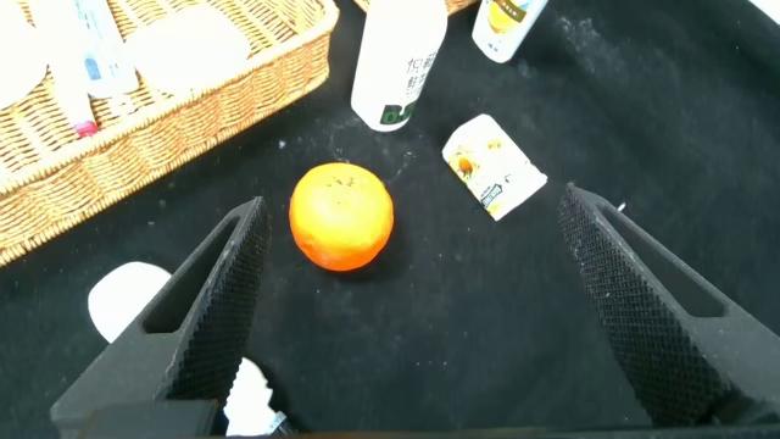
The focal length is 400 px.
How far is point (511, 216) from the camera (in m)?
0.351
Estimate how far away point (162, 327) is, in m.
0.078
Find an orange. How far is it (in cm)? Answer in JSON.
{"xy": [339, 203], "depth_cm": 24.8}
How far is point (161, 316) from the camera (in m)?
0.078
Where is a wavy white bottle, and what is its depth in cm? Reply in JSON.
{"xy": [405, 29], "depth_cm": 26.9}
